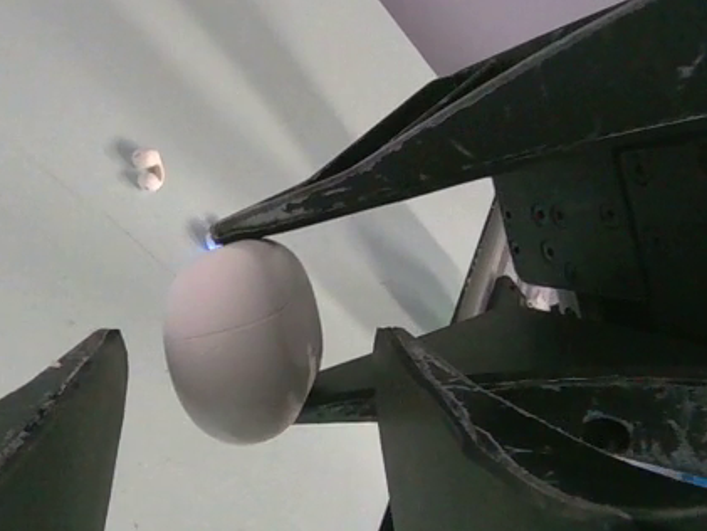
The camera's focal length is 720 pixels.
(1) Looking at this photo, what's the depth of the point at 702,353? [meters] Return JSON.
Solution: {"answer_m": 0.142}
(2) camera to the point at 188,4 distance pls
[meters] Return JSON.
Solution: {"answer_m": 0.530}
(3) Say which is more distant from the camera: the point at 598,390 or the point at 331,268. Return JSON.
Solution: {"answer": "point at 331,268"}
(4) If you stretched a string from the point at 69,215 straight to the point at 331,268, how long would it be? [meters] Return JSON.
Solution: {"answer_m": 0.216}
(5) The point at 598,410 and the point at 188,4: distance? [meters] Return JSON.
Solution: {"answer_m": 0.478}
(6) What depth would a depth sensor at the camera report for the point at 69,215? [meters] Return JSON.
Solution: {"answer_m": 0.399}
